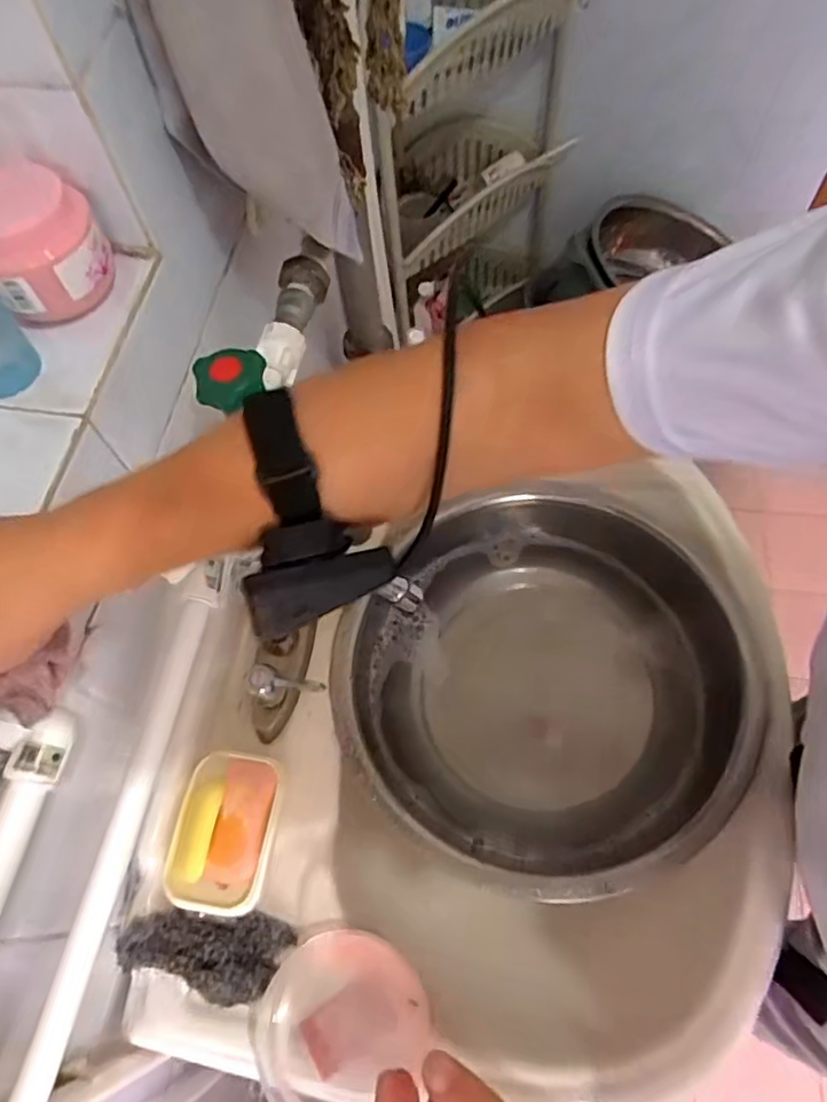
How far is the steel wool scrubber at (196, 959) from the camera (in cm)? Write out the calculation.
Edges: (131, 920), (275, 972)
True span ≈ 11.6 cm
Span in the image = sqrt((275 - 131)^2 + (972 - 920)^2) = 153 px
Focal length ≈ 660 px
Depth = focal length * true span / span in the image = 660 * 11.6 / 153 = 50.0 cm
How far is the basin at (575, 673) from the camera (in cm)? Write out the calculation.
Edges: (330, 703), (765, 703)
True span ≈ 42.9 cm
Span in the image = 765 - 330 = 435 px
Depth = focal length * true span / span in the image = 660 * 42.9 / 435 = 65.1 cm
